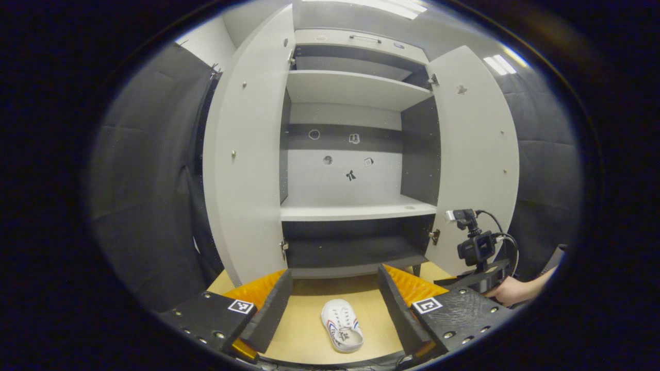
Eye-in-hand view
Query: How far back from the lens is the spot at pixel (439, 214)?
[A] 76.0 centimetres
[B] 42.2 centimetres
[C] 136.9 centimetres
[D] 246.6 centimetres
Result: B
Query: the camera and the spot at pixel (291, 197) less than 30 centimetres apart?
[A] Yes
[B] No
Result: B
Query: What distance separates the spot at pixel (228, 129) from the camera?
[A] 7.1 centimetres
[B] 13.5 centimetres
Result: B
